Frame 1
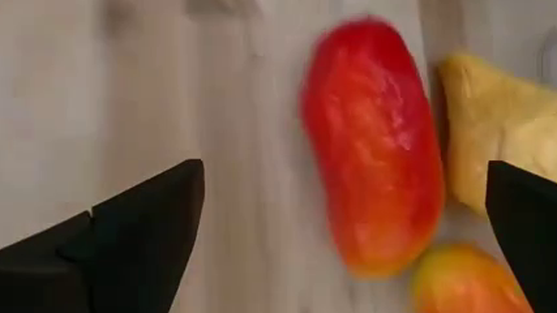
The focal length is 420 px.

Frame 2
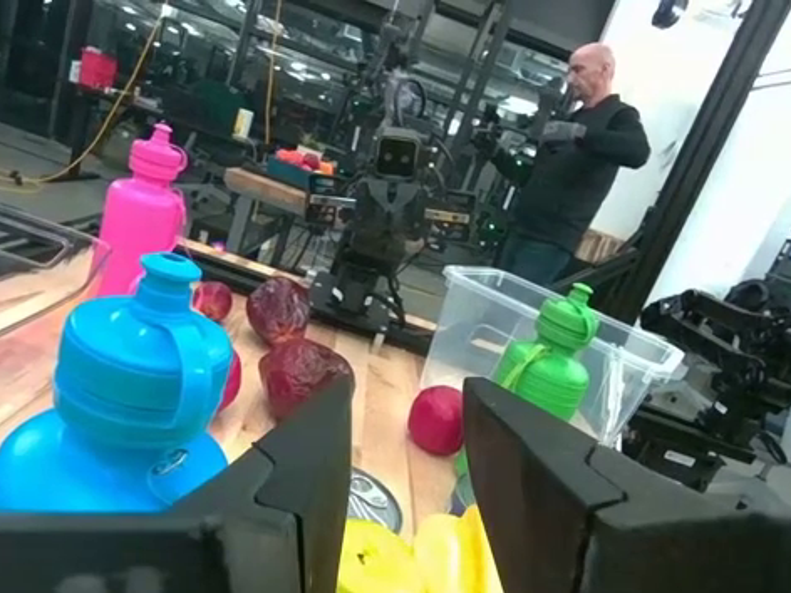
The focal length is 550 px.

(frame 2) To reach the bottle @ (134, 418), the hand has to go left.
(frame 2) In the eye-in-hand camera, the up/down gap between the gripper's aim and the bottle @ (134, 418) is 0.8 in down.
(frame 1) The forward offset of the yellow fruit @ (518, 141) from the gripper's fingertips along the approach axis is 2.8 in.
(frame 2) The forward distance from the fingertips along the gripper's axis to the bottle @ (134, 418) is 1.0 in.
